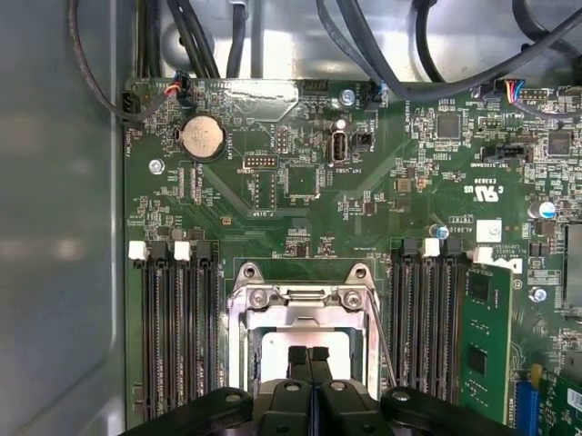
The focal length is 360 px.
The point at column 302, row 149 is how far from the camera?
18.0 centimetres or so.
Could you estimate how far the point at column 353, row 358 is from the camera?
Estimated at 18.0 centimetres.
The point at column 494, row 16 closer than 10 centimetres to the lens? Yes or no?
No.
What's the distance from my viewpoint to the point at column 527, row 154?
Roughly 18.1 centimetres from the viewpoint.
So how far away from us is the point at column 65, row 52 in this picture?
The depth is 13.3 centimetres.
